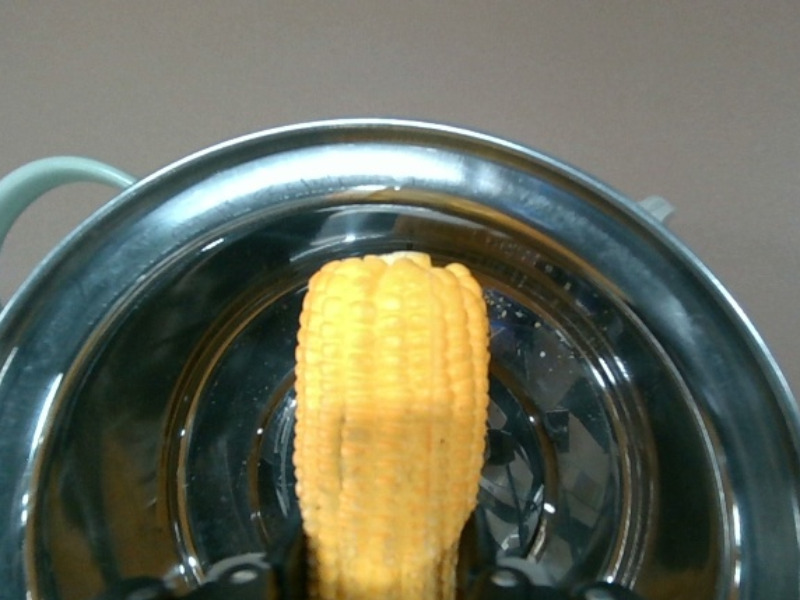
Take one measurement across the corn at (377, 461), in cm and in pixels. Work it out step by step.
Real size ≈ 4.7 cm
Endpoints: (294, 460), (481, 464)
Apparent size = √((481 - 294)² + (464 - 460)²) = 187 px
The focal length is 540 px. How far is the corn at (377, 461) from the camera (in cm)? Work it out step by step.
Distance from the camera = focal length · real size / apparent size = 540 · 4.7 / 187 = 13.6 cm
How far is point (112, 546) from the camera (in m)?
0.181
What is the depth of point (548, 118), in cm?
27.2
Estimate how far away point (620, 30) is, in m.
0.270
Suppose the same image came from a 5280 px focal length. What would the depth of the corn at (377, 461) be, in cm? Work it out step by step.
Distance from the camera = focal length · real size / apparent size = 5280 · 4.7 / 187 = 132.7 cm
